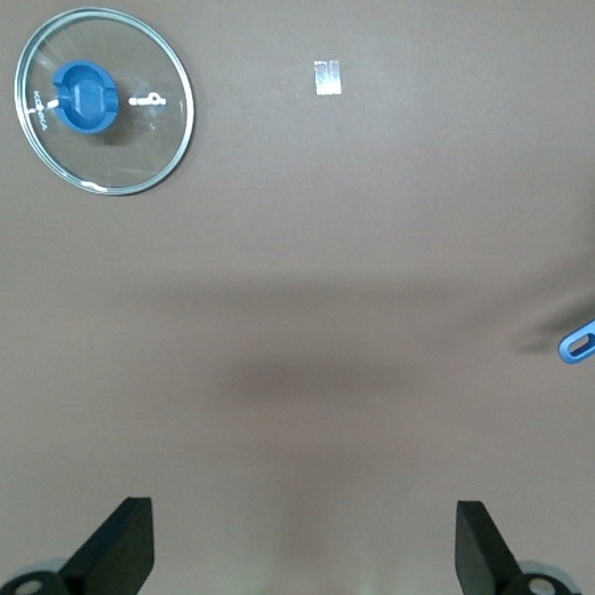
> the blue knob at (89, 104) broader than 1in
Yes.
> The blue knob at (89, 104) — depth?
Maybe 0.459m.
